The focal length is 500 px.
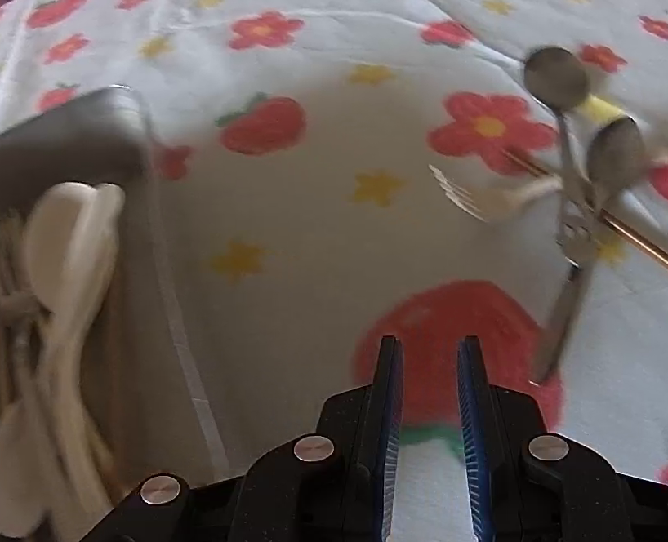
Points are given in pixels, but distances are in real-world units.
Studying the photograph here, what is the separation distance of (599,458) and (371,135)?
0.703ft

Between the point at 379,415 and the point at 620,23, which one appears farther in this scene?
the point at 620,23

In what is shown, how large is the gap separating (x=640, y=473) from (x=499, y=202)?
5.41 inches

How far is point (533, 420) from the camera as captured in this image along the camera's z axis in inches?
3.48

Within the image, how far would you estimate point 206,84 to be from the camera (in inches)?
11.76

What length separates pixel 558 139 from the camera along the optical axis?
0.803ft

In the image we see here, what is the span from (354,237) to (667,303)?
14.5cm

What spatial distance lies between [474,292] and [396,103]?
12.7cm

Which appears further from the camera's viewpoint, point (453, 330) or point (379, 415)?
point (453, 330)

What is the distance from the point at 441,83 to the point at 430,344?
6.54 inches

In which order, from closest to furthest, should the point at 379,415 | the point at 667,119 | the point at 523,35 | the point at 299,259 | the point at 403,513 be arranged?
the point at 379,415 < the point at 403,513 < the point at 299,259 < the point at 667,119 < the point at 523,35

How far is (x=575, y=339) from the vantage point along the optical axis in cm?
18.3

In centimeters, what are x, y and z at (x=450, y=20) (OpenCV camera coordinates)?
(7.8, -17.7, 31.8)

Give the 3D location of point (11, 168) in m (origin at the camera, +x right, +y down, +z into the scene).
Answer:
(-0.173, -0.048, 0.222)

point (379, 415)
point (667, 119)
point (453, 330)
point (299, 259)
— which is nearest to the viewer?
point (379, 415)

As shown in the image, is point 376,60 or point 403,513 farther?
point 376,60

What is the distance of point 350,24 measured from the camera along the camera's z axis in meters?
0.32

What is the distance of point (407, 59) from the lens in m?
0.29

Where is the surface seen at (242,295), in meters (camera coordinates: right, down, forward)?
(-0.039, 0.011, 0.211)

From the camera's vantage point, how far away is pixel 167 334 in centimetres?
20.5

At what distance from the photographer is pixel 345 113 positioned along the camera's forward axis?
0.882 feet

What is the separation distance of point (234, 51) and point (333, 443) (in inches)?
11.95

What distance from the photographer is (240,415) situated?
18.3cm
